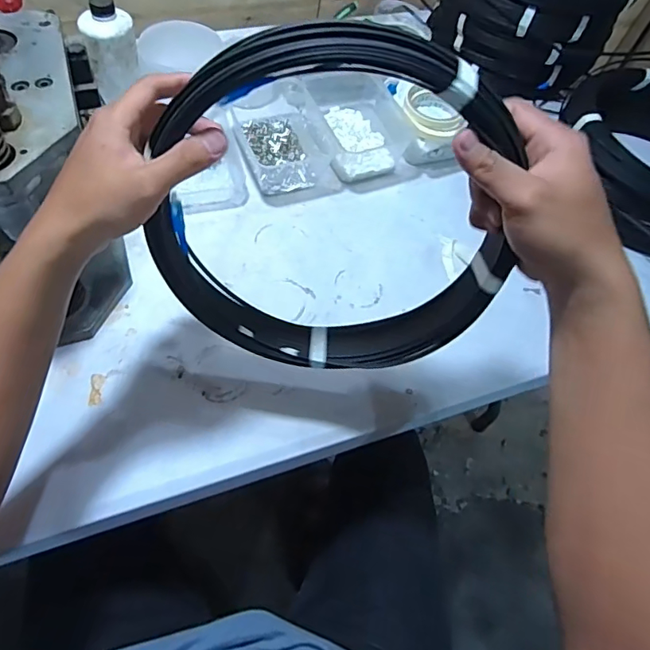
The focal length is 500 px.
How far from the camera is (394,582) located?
0.601 meters

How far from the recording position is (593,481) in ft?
1.106

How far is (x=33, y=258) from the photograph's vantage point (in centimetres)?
28.7

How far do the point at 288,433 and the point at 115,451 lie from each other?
0.538 ft

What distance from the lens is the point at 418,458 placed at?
29.02 inches

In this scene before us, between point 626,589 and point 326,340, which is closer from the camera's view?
point 626,589

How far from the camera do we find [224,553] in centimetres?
106.9

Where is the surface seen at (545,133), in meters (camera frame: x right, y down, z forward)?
(0.138, -0.125, 0.316)

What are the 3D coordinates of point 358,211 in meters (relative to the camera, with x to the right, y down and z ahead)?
(0.042, -0.163, 0.675)

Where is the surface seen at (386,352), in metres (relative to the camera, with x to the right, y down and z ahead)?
(0.048, 0.018, 0.435)

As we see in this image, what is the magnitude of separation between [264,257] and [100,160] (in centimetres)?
33.0

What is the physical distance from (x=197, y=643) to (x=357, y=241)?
1.513 ft

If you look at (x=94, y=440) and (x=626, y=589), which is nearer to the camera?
(x=626, y=589)

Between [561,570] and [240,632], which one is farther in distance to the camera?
[240,632]

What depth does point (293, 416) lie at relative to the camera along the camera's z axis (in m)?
0.519

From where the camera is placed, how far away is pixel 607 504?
333 millimetres

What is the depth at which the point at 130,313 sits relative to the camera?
544 millimetres

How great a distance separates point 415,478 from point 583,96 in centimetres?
57.0

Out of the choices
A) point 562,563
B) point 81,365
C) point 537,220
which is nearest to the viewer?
point 537,220

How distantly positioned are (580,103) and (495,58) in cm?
18.7

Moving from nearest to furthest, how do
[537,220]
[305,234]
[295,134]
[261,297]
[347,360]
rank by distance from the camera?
[537,220] < [347,360] < [261,297] < [305,234] < [295,134]

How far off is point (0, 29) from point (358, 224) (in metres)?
0.458

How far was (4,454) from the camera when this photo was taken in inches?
12.51
